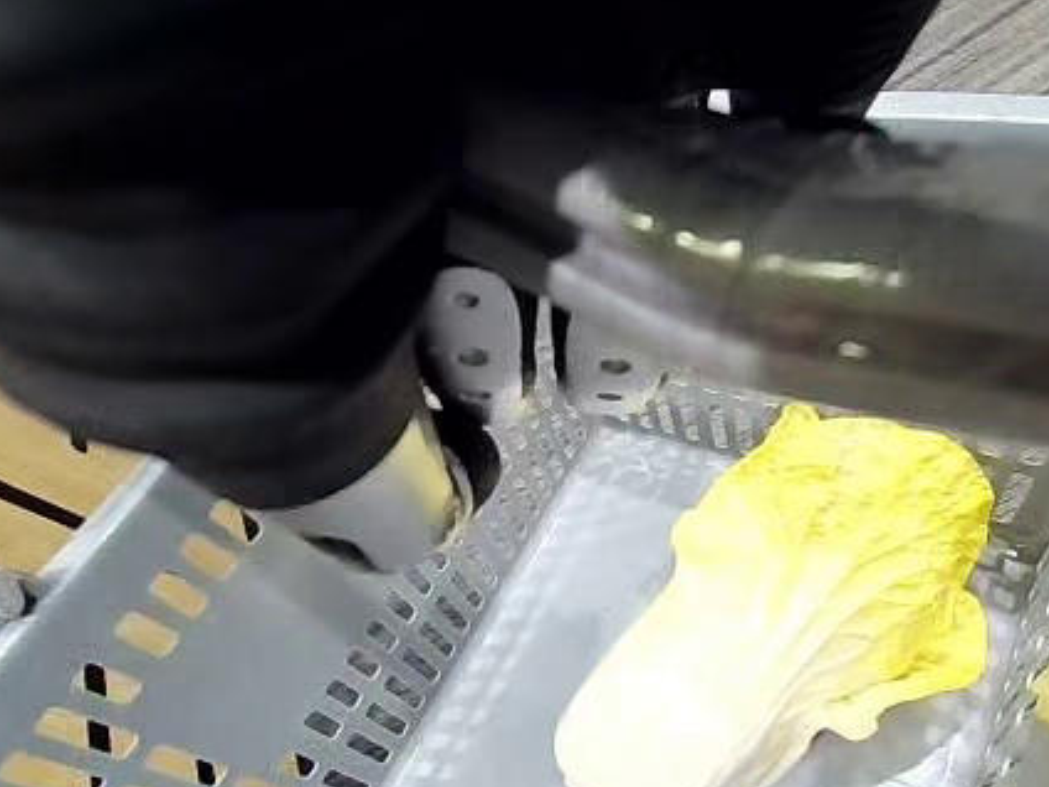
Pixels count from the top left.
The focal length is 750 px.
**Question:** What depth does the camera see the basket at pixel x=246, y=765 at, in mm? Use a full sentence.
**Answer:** The depth of the basket at pixel x=246, y=765 is 261 mm.

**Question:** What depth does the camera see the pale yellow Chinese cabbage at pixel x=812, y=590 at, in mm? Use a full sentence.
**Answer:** The depth of the pale yellow Chinese cabbage at pixel x=812, y=590 is 245 mm.

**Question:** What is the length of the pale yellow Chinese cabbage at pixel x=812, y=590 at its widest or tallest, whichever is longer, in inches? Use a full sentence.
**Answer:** In the real world, the longest dimension of the pale yellow Chinese cabbage at pixel x=812, y=590 is about 6.4 in.

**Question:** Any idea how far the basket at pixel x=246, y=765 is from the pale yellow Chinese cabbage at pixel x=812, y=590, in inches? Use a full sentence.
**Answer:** The distance separating the basket at pixel x=246, y=765 and the pale yellow Chinese cabbage at pixel x=812, y=590 is roughly 8.0 in.

